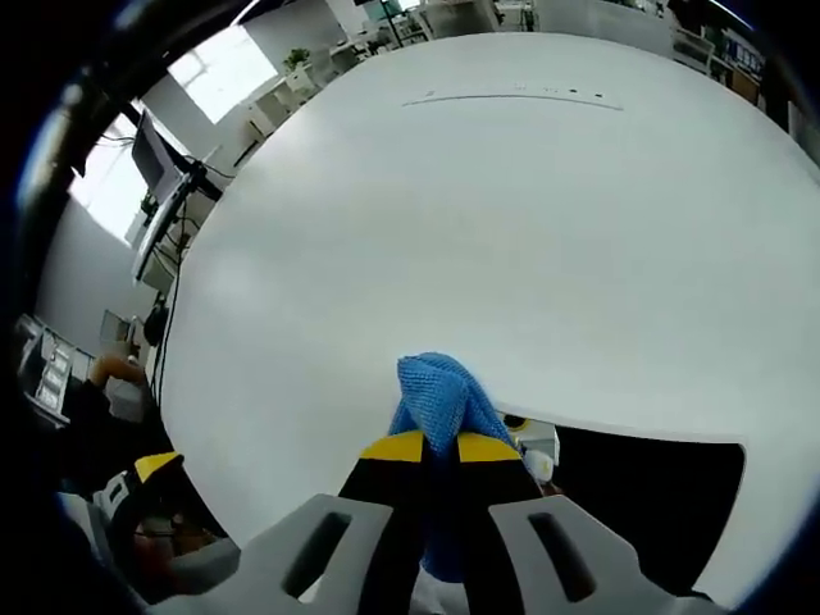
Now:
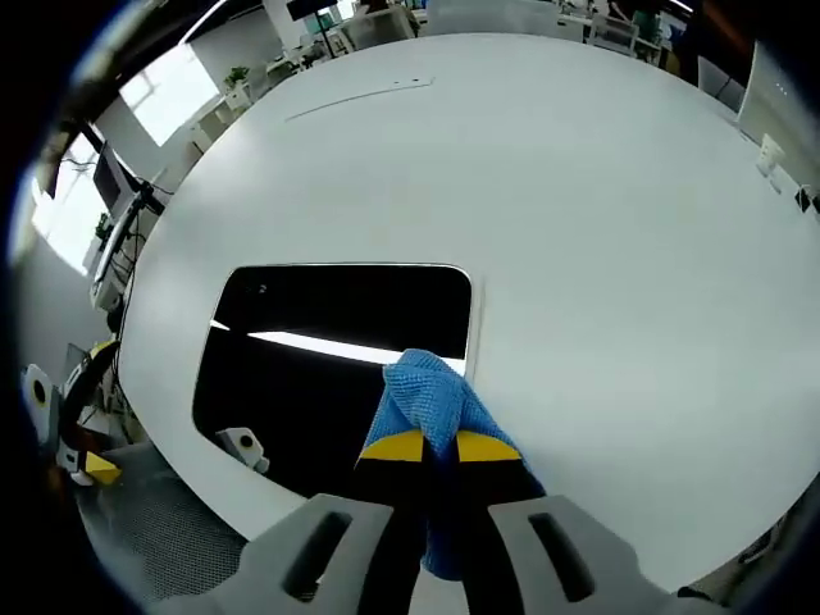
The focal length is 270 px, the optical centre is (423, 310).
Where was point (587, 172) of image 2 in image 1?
[783, 312]
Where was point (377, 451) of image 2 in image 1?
on the gripper
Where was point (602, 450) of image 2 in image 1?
out of view
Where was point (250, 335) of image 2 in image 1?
hidden
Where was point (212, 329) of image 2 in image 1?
hidden
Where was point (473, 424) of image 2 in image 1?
on the gripper
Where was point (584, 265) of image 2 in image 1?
out of view
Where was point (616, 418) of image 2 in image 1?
out of view
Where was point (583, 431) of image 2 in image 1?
out of view
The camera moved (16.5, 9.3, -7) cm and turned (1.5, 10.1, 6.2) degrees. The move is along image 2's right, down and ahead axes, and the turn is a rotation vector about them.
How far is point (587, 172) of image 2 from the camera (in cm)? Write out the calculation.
Same point in image 1: (783, 312)
Lens distortion: too large to triangulate
Estimated depth ≈ 18.5 cm
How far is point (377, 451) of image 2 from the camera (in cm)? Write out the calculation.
Same point in image 1: it moves with the camera, so can't triangulate
Estimated depth ≈ 8.3 cm
